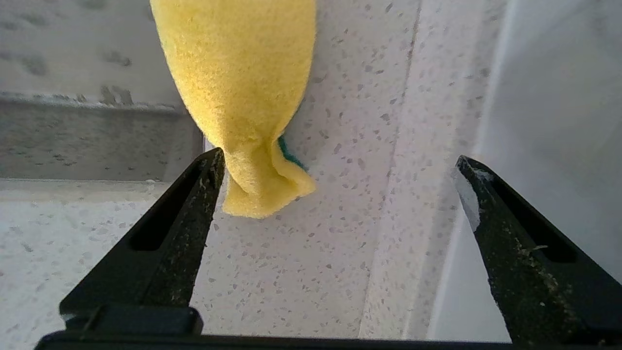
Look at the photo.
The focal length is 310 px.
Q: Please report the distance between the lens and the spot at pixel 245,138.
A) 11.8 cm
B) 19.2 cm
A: A) 11.8 cm
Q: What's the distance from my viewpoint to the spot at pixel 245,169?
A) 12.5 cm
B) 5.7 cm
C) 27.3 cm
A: A) 12.5 cm
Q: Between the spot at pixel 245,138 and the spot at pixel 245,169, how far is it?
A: 1.3 cm
